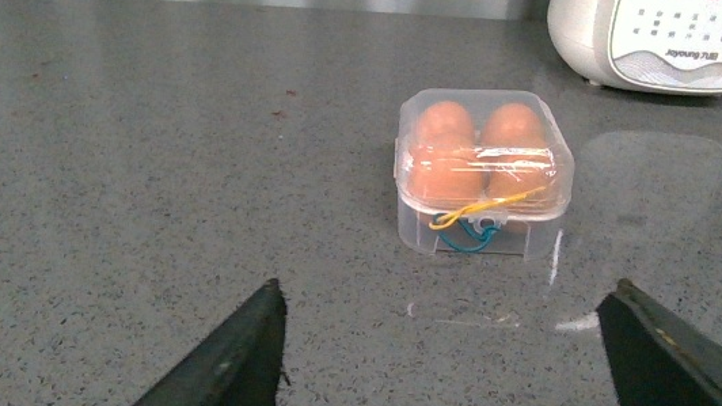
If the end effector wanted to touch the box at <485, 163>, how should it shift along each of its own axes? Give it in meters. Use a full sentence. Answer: The fingertips will meet the box at <485, 163> after a gripper-frame move of 0.043 meters to the right, 0.071 meters down and 0.188 meters forward.
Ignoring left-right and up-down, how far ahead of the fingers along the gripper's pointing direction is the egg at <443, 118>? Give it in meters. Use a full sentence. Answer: The forward distance from the fingertips along the gripper's pointing direction to the egg at <443, 118> is 0.241 meters.
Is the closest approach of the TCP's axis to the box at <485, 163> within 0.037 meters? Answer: Nope
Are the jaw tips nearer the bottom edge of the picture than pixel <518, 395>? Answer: Nope.
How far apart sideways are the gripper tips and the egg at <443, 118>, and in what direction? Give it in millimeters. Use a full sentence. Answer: The sideways correction needed to align the end effector with the egg at <443, 118> is 24 millimeters to the right.
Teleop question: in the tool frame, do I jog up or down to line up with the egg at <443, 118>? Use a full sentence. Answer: For pointing at the egg at <443, 118>, the required vertical shift in the gripper's frame is down.
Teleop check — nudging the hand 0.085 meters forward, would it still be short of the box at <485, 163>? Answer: Yep
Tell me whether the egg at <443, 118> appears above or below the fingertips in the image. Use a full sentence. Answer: The egg at <443, 118> appears above the fingertips in the image.
